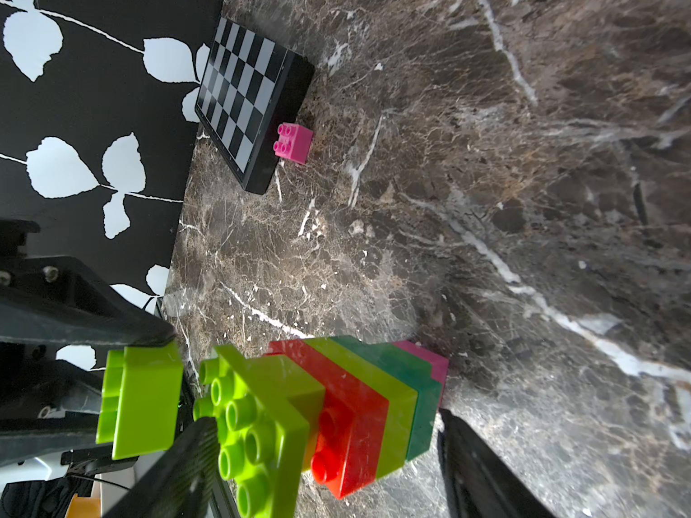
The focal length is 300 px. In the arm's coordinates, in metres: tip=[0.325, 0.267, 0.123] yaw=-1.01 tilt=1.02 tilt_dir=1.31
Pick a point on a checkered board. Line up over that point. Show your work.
Checkered board: pixel (252, 93)
Where the gripper would land: (327, 428)
Gap right in the image ≈ -0.211 m
Gap up in the image ≈ 0.277 m
Image right, in the arm's axes = (cos(yaw), sin(yaw)) = (cos(-1.01), sin(-1.01)) = (0.532, -0.847)
Image up, in the arm's axes = (-sin(yaw), cos(yaw)) = (0.847, 0.532)
Move = gap right × image right + gap up × image up = -0.211 × (0.532, -0.847) + 0.277 × (0.847, 0.532) = (0.122, 0.326) m
Goal = tip + move = (0.325, 0.267) + (0.122, 0.326) = (0.447, 0.593) m
Length of the move = √(0.122² + 0.326²) = 0.348 m
Lined up to begin with (within 0.02 m)? 0.348 ≥ 0.02, so no
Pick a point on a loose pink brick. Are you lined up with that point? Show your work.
Loose pink brick: pixel (294, 141)
Where the gripper would land: (327, 428)
Gap right in the image ≈ -0.145 m
Gap up in the image ≈ 0.194 m
Image right, in the arm's axes = (cos(yaw), sin(yaw)) = (cos(-1.01), sin(-1.01)) = (0.532, -0.847)
Image up, in the arm's axes = (-sin(yaw), cos(yaw)) = (0.847, 0.532)
Move = gap right × image right + gap up × image up = -0.145 × (0.532, -0.847) + 0.194 × (0.847, 0.532) = (0.087, 0.226) m
Goal = tip + move = (0.325, 0.267) + (0.087, 0.226) = (0.412, 0.493) m
Length of the move = √(0.087² + 0.226²) = 0.242 m
Lined up (within 0.02 m)? 0.242 ≥ 0.02, so no
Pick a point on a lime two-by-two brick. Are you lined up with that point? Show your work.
Lime two-by-two brick: pixel (141, 399)
Where the gripper would land: (327, 428)
Gap right in the image ≈ -0.055 m
Gap up in the image ≈ 0.005 m
Image right, in the arm's axes = (cos(yaw), sin(yaw)) = (cos(-1.01), sin(-1.01)) = (0.532, -0.847)
Image up, in the arm's axes = (-sin(yaw), cos(yaw)) = (0.847, 0.532)
Move = gap right × image right + gap up × image up = -0.055 × (0.532, -0.847) + 0.005 × (0.847, 0.532) = (-0.025, 0.049) m
Goal = tip + move = (0.325, 0.267) + (-0.025, 0.049) = (0.300, 0.316) m
Length of the move = √((-0.025)² + 0.049²) = 0.055 m
Lined up (within 0.02 m)? 0.055 ≥ 0.02, so no
